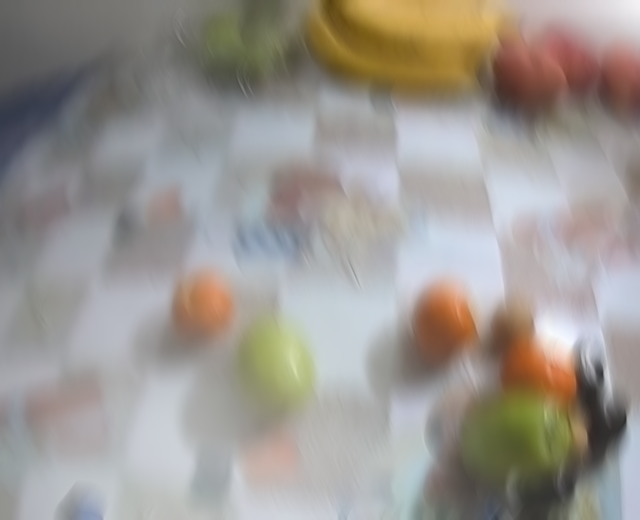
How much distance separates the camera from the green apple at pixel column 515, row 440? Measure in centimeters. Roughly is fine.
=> 15
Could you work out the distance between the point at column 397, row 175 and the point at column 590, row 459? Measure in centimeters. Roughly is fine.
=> 23
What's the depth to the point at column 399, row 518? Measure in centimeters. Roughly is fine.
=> 17
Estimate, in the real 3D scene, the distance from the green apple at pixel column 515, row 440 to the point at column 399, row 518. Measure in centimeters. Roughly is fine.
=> 7
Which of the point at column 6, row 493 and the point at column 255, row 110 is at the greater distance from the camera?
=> point at column 255, row 110
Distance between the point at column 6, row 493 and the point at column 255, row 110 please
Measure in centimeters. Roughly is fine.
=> 36
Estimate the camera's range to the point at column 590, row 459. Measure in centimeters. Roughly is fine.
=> 18
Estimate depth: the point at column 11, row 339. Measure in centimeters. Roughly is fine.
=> 25
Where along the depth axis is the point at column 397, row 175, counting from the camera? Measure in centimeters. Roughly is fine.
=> 32
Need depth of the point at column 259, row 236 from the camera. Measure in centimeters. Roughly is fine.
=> 29
